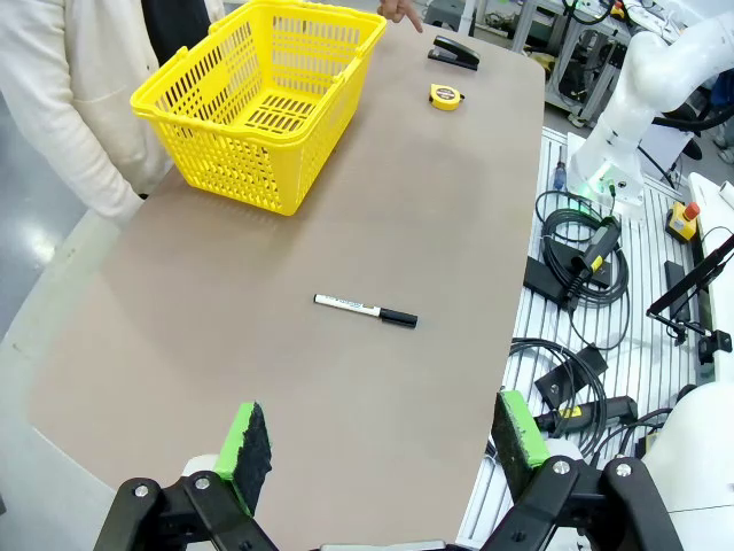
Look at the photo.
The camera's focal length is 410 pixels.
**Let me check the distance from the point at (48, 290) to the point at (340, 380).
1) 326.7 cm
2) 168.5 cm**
2) 168.5 cm

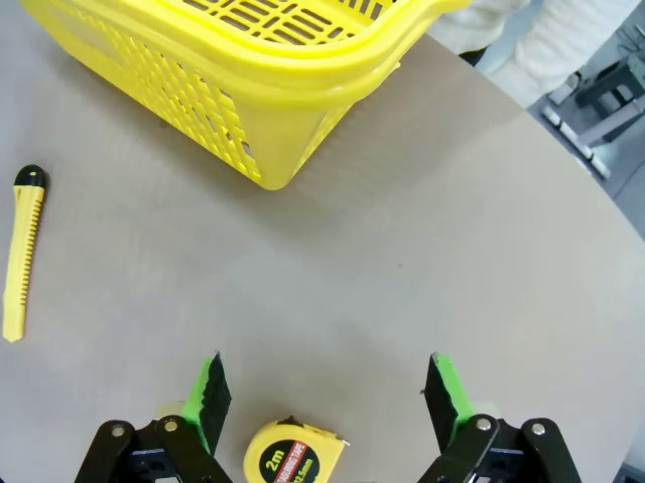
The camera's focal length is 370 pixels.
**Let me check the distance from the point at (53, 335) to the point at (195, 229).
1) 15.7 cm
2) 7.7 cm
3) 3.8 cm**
1) 15.7 cm

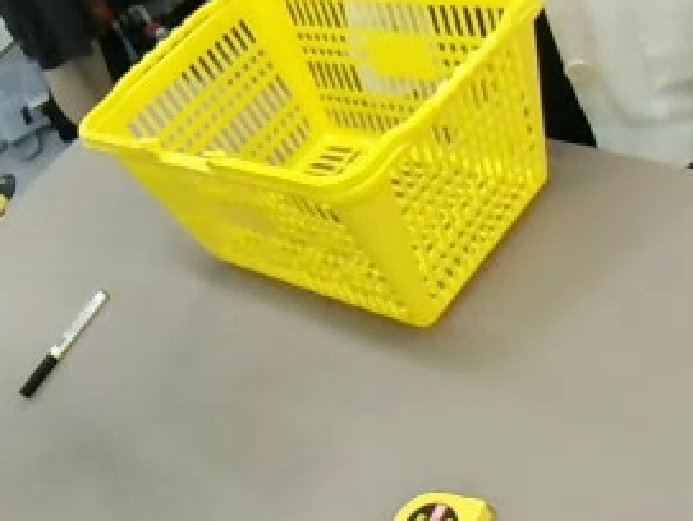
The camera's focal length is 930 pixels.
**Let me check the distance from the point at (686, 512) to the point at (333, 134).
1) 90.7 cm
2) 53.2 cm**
2) 53.2 cm

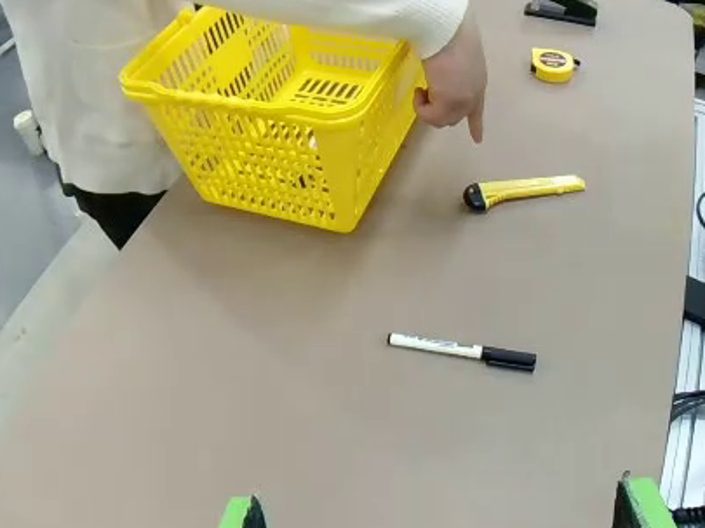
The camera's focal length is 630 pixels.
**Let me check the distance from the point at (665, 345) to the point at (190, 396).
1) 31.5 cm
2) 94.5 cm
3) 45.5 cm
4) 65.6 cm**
3) 45.5 cm

